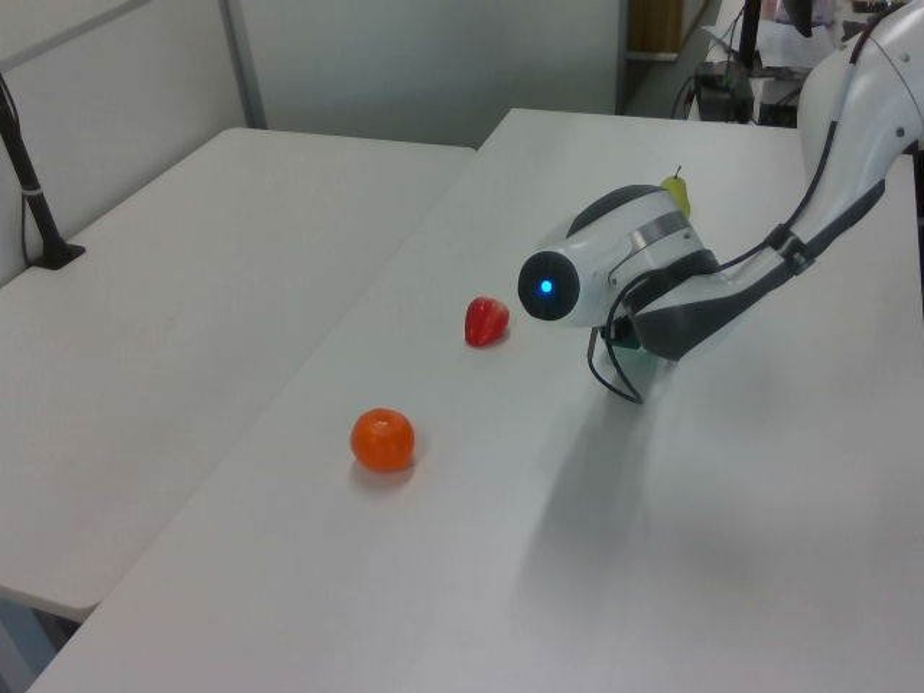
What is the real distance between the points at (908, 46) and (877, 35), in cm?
3.2
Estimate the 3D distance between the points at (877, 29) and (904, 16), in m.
0.023
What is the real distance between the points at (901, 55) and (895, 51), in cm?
0.6
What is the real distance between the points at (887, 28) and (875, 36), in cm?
1.1
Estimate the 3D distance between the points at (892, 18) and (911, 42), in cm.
3.8
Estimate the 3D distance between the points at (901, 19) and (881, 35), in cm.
2.1
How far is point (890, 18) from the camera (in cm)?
76.9
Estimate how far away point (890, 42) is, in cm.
75.1
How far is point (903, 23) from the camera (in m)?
0.752
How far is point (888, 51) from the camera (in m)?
0.749
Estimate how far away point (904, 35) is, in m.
0.746
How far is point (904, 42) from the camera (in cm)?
74.4
